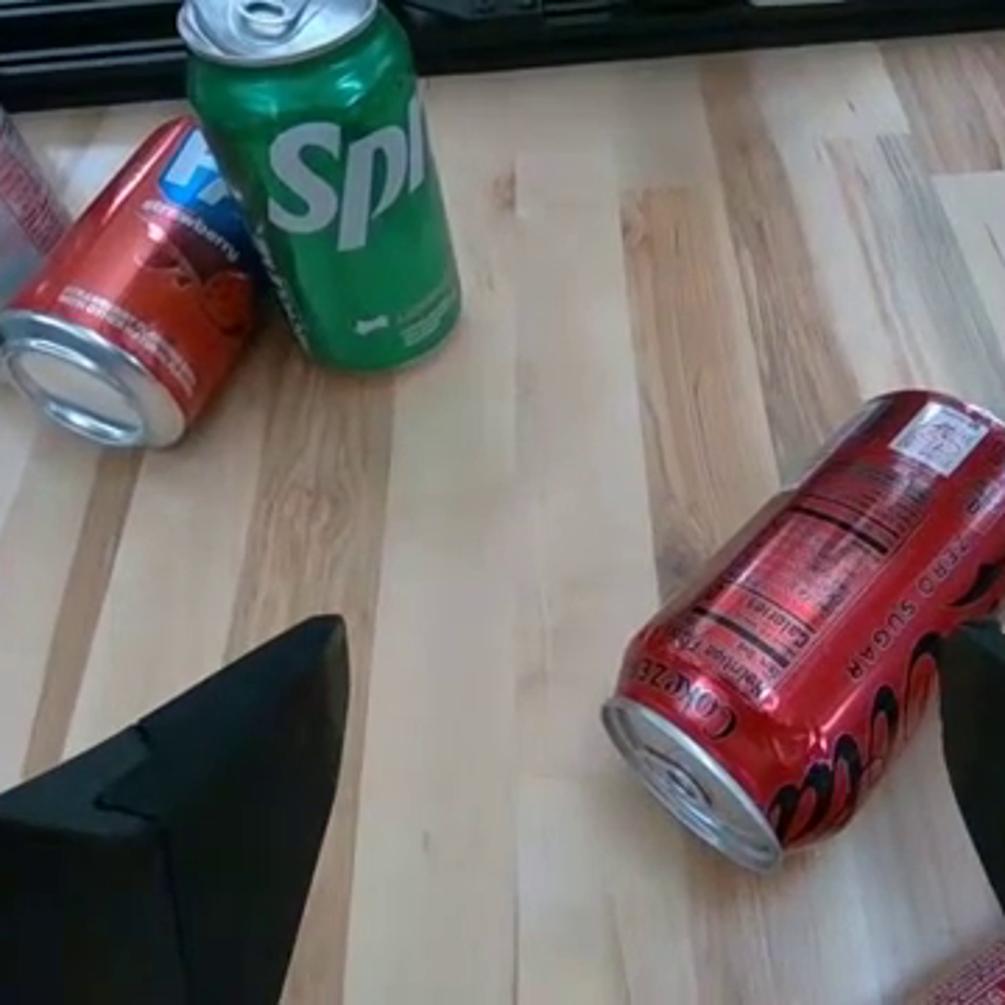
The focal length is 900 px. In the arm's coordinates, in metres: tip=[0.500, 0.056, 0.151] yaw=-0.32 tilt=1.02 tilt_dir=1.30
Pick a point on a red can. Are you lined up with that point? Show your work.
Red can: pixel (841, 621)
Going straight down, the gripper lands at: (661, 931)
Gap right in the picture ≈ 0.044 m
Gap up in the picture ≈ 0.051 m
Picture right, in the arm's axes = (cos(yaw), sin(yaw)) = (cos(-0.32), sin(-0.32)) = (0.949, -0.315)
Picture up, in the arm's axes = (-sin(yaw), cos(yaw)) = (0.315, 0.949)
Move = gap right × picture right + gap up × picture up = 0.044 × (0.949, -0.315) + 0.051 × (0.315, 0.949) = (0.058, 0.035) m
Target = tip + move = (0.500, 0.056) + (0.058, 0.035) = (0.558, 0.091) m
Length of the move = √(0.058² + 0.035²) = 0.068 m
Lined up (within 0.02 m)? 0.068 ≥ 0.02, so no
